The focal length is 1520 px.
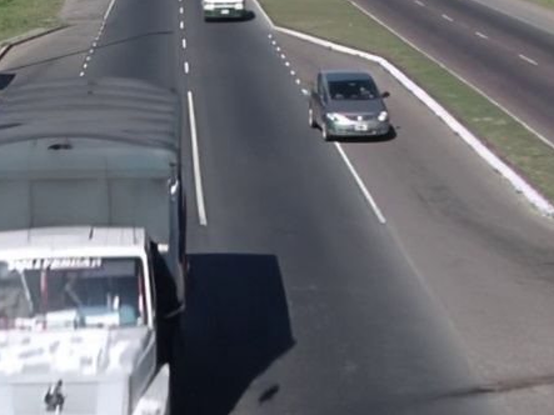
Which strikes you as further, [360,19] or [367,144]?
[360,19]

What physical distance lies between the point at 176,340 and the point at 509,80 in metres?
29.0

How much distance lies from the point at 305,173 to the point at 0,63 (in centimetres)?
1939

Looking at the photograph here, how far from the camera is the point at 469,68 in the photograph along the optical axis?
153 feet

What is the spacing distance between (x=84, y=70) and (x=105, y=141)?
2758 cm

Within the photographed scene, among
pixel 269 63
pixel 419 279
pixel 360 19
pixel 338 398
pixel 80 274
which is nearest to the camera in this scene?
pixel 80 274

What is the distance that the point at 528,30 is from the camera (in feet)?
191

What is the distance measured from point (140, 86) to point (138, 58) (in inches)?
1048

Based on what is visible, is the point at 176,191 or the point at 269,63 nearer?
the point at 176,191

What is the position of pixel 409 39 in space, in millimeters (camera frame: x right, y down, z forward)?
(4542, -5767, 52812)

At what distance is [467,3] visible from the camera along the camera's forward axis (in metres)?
68.0

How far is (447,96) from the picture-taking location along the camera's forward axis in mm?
39394

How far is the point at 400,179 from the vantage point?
1184 inches

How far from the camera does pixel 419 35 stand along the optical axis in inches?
2136

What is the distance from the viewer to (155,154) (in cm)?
1602

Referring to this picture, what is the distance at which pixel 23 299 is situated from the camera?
44.3 feet

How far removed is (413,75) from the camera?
43.1 metres

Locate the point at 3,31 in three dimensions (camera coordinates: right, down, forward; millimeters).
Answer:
(-10063, -6451, 55993)

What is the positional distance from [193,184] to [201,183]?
0.19 meters

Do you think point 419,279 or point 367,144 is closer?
point 419,279

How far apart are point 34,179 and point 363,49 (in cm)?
3358

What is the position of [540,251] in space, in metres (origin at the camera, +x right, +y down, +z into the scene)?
(4.18, 0.71, 24.31)

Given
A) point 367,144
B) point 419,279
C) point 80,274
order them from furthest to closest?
point 367,144
point 419,279
point 80,274
